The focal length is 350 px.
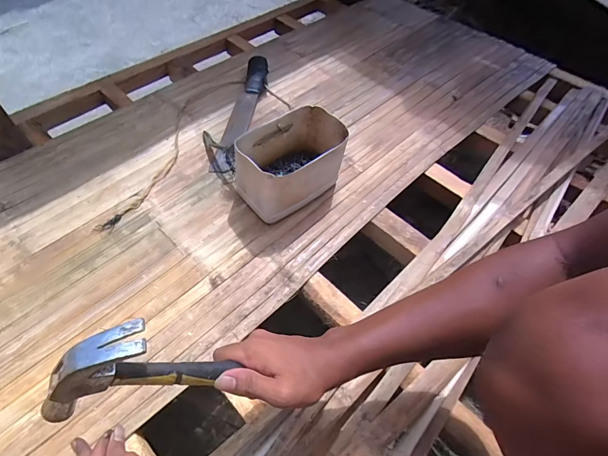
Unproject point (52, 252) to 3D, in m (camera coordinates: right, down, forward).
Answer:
(-0.420, 0.042, 0.541)

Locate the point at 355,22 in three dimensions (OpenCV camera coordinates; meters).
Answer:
(0.152, -0.625, 1.092)

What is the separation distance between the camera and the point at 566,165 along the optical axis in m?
0.718

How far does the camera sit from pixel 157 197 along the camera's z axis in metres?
0.628

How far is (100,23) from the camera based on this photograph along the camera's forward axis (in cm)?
152.8

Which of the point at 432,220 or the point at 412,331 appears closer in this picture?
the point at 412,331

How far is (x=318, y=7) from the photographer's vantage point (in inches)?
45.38

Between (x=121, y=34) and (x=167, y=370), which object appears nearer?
(x=167, y=370)

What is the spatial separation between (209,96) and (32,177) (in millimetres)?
413

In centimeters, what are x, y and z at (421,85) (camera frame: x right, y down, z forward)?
(29.0, -35.9, 92.4)

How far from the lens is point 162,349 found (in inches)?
19.01

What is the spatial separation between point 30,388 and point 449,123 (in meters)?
0.928

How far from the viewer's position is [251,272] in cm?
57.3

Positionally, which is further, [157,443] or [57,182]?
[157,443]

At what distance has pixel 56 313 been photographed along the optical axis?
48.9cm

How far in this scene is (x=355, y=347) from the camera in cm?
35.0

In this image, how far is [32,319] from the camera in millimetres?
478

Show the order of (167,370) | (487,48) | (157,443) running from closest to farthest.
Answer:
(167,370), (157,443), (487,48)

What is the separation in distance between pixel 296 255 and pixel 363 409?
0.810 feet

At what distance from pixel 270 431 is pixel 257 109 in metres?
0.636

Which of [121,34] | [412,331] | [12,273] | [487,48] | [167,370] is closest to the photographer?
[167,370]

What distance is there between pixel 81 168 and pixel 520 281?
2.374 feet

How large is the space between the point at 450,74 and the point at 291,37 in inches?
17.32
